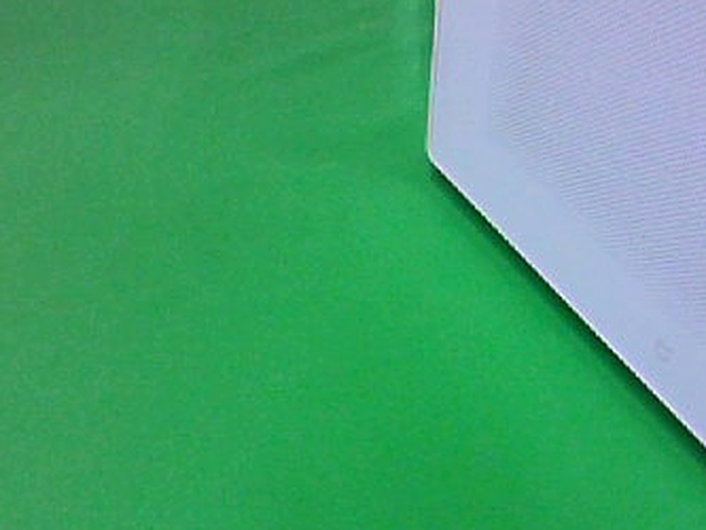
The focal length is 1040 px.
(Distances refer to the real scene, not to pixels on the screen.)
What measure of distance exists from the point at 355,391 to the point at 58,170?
213mm

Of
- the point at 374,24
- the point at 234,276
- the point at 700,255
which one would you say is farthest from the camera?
the point at 374,24

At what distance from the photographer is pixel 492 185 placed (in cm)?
50.5

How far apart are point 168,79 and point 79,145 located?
0.231 ft

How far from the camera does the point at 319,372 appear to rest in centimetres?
46.3

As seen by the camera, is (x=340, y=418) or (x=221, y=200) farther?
(x=221, y=200)

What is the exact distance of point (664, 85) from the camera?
0.373m

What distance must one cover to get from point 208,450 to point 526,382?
140 millimetres

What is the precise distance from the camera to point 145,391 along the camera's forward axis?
458mm

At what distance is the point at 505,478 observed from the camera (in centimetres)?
42.2

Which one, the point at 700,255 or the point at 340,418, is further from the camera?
the point at 340,418

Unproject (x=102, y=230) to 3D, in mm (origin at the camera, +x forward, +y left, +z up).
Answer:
(529, 123, 17)

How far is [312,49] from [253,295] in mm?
199

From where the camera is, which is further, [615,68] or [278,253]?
[278,253]

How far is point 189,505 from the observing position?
1.370ft

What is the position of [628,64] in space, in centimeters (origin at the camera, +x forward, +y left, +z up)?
(38.7, -10.3, 7.4)

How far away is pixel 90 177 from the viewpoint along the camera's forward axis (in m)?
0.557

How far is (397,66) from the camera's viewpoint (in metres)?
0.620

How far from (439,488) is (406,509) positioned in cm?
1.7

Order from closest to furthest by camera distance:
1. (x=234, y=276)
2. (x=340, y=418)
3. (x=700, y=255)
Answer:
(x=700, y=255) < (x=340, y=418) < (x=234, y=276)

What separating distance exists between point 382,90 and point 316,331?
0.184m

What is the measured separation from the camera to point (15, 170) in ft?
1.841

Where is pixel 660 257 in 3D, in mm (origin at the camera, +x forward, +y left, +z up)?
(409, -122, 3)
